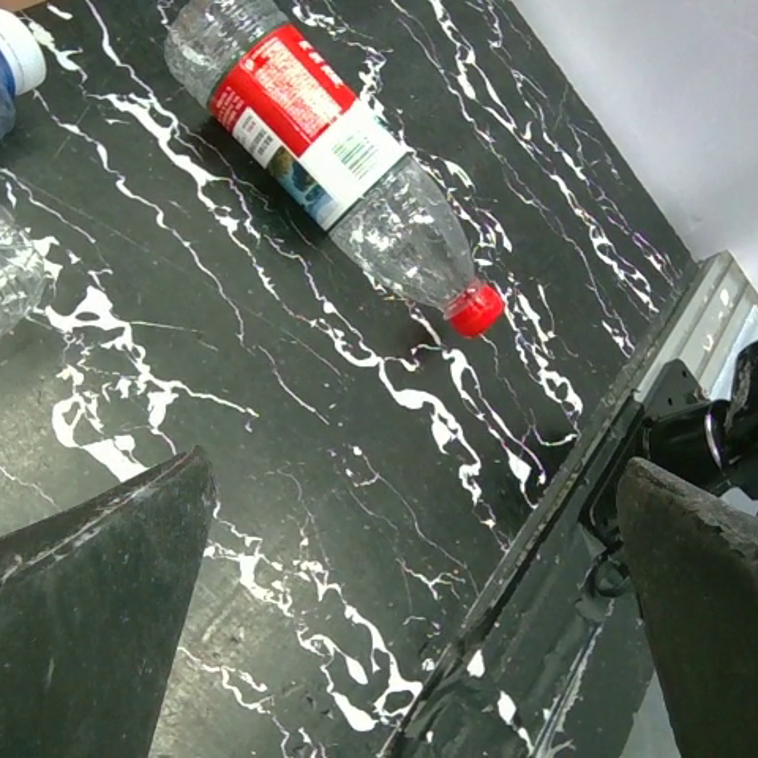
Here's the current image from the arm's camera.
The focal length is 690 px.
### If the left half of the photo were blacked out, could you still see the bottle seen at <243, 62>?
no

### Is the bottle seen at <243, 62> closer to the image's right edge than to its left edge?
no

